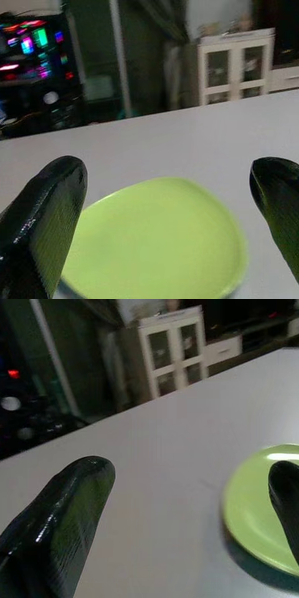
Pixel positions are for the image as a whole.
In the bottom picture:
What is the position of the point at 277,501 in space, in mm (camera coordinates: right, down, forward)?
(49, 20, 93)

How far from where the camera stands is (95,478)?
0.09 meters

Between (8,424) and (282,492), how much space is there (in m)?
0.98

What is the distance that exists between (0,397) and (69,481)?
976mm

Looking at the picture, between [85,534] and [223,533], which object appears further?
[223,533]

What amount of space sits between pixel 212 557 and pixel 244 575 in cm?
3.5

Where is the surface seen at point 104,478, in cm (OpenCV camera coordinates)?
(-1.7, 1.1, 9.7)

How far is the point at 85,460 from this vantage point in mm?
90

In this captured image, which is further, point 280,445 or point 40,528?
point 280,445

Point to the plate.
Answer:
[251,509]

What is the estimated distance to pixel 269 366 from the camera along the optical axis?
81.6 centimetres

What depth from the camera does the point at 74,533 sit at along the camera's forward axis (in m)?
0.07

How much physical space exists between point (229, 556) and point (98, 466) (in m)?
0.21

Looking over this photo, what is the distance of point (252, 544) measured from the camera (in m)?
0.24

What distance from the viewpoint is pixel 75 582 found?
7.2 cm

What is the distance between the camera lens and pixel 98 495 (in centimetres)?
9.1

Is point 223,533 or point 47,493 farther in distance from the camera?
point 223,533

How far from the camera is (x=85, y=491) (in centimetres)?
7.9
